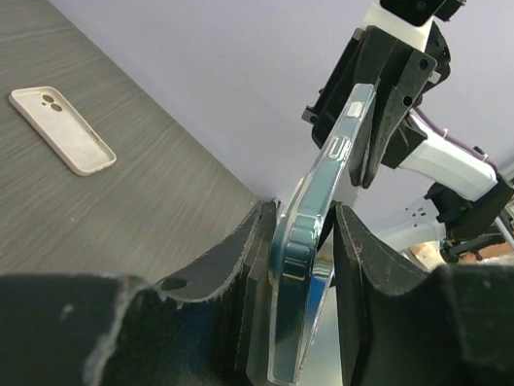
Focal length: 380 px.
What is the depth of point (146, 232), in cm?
55.9
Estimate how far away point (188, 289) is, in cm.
6.7
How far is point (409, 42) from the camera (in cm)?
31.1
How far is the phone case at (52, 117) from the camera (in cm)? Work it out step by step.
Physical size: about 15.3 cm
Edges: (27, 89), (100, 169)
Size in pixels = sqrt((100 - 27)^2 + (169 - 89)^2) = 108 px
Depth = focal length * physical size / size in pixels = 380 * 15.3 / 108 = 53.8 cm
